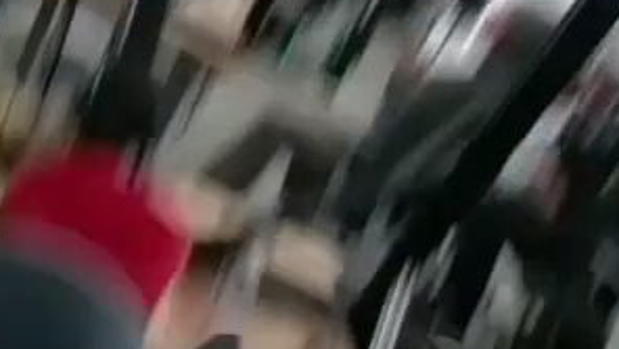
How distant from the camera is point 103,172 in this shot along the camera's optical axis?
1.105 feet

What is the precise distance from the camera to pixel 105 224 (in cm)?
33.9

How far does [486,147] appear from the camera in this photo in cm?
72.6

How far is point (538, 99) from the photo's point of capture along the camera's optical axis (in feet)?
2.32

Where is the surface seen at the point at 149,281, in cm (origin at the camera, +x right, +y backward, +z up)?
(-7.6, -31.4, -5.0)

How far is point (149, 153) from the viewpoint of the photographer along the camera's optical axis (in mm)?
714

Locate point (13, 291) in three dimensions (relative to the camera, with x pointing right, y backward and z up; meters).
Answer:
(-0.116, -0.258, -0.046)

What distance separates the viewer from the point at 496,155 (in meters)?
0.73

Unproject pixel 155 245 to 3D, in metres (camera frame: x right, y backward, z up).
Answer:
(-0.076, -0.331, -0.035)

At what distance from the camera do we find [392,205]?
772 mm

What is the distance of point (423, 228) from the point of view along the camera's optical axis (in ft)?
2.51

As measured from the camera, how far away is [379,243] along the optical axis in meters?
0.79
